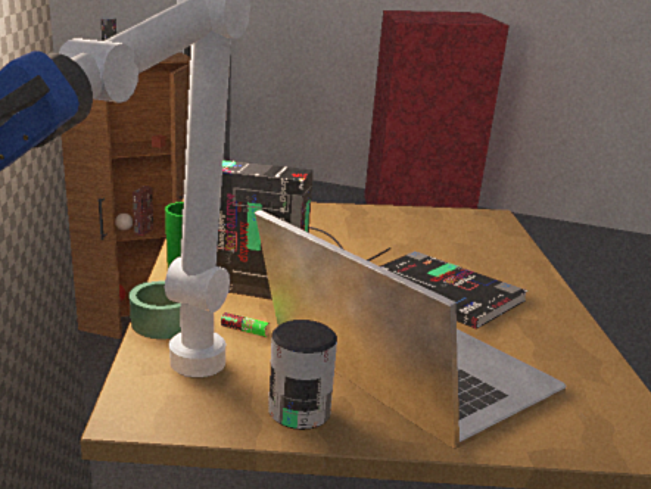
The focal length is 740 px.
Are the camera and the point at x=401, y=259 more than 170 centimeters apart? True or false?
false
Estimate the distance from the camera to the book at pixel x=460, y=286. Give it in cm.
121.0 centimeters
What is the true 3D distance from the laptop at pixel x=398, y=339 to the battery at pixel x=245, y=324 in cm?
29.0 centimeters
Which is the more distant of the point at x=0, y=420 and the battery at pixel x=245, y=324?
the point at x=0, y=420
Can you tell if the point at x=108, y=183 is closer to the camera than the point at x=336, y=317? True or false?
false
